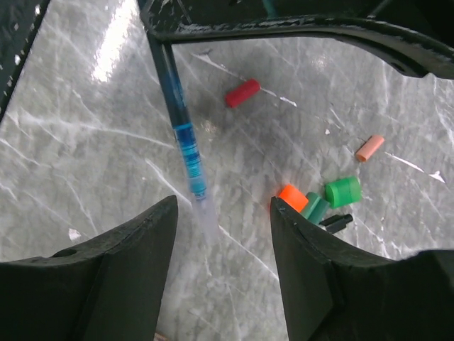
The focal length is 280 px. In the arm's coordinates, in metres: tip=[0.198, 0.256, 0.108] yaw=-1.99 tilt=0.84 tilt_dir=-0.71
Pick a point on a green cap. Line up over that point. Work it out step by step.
Green cap: pixel (342, 192)
Spot straight below the gripper: (192, 181)
Error right in the picture ≈ 0.144 m
Error up in the picture ≈ -0.014 m
Picture right, in the arm's axes = (cos(yaw), sin(yaw)) = (cos(-1.99), sin(-1.99)) = (-0.407, -0.913)
Picture up, in the arm's axes = (-sin(yaw), cos(yaw)) = (0.913, -0.407)
Move = error right × picture right + error up × picture up = 0.144 × (-0.407, -0.913) + (-0.014) × (0.913, -0.407) = (-0.071, -0.126) m
Target = tip + move = (0.198, 0.256) + (-0.071, -0.126) = (0.127, 0.130) m
Length of the move = √((-0.071)² + (-0.126)²) = 0.145 m
Lined up already (within 0.02 m)? 0.145 ≥ 0.02, so no
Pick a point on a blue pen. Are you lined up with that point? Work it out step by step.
Blue pen: pixel (203, 209)
Spot straight below the gripper: (192, 181)
Error right in the picture ≈ 0.010 m
Error up in the picture ≈ -0.025 m
Picture right, in the arm's axes = (cos(yaw), sin(yaw)) = (cos(-1.99), sin(-1.99)) = (-0.407, -0.913)
Picture up, in the arm's axes = (-sin(yaw), cos(yaw)) = (0.913, -0.407)
Move = error right × picture right + error up × picture up = 0.010 × (-0.407, -0.913) + (-0.025) × (0.913, -0.407) = (-0.027, 0.001) m
Target = tip + move = (0.198, 0.256) + (-0.027, 0.001) = (0.171, 0.257) m
Length of the move = √((-0.027)² + 0.001²) = 0.027 m
Lined up (within 0.02 m)? 0.027 ≥ 0.02, so no
